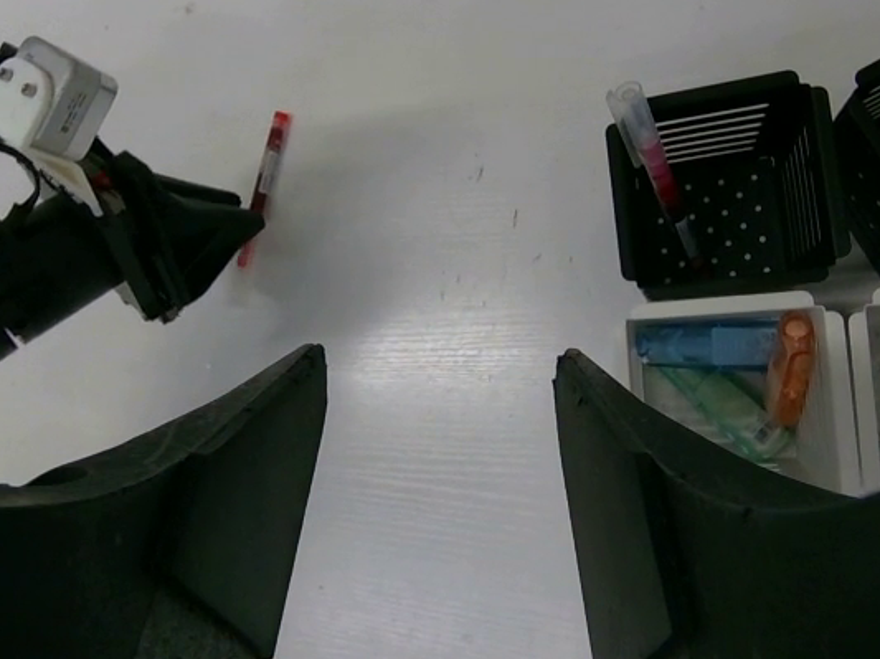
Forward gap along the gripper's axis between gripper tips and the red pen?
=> 11.6 inches ahead.
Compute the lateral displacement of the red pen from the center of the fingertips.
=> 4.9 inches to the left, roughly.
